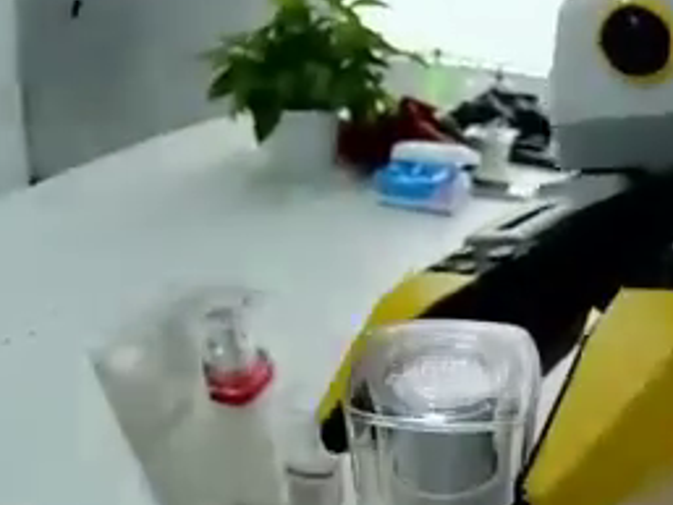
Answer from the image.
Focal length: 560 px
**Question:** What's the depth to the spot at (496, 362)? (in centimeters) Roughly is fine. Tell me briefly.
**Answer:** In this image, the depth of the spot at (496, 362) is roughly 8 cm.

**Question:** Is the spot at (352, 85) nearer to the point the photo was taken from than the spot at (517, 257)?
**Answer:** No.

**Question:** Find the distance between the spot at (111, 53) and the camera. (in centimeters) Roughly is fine. Tell me briefly.
**Answer:** The camera is separated from the spot at (111, 53) by 272 cm.

